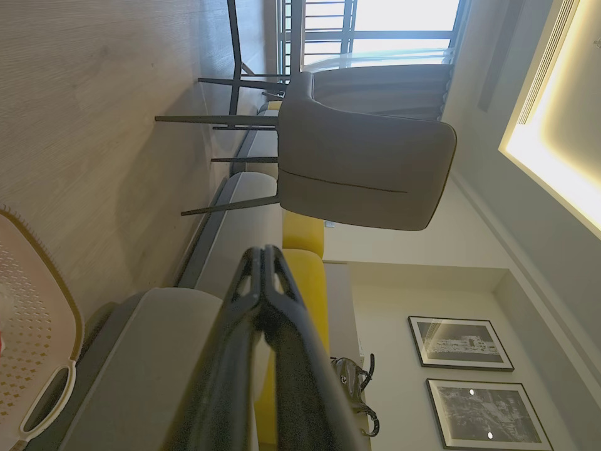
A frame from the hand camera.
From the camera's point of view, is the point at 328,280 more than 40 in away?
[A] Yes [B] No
A
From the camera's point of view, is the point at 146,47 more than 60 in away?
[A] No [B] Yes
A
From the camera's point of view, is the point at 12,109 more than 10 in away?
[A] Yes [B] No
A
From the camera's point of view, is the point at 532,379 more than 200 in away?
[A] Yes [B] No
B
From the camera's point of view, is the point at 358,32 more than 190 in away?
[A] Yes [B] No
B
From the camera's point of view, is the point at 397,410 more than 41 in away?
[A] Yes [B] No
A
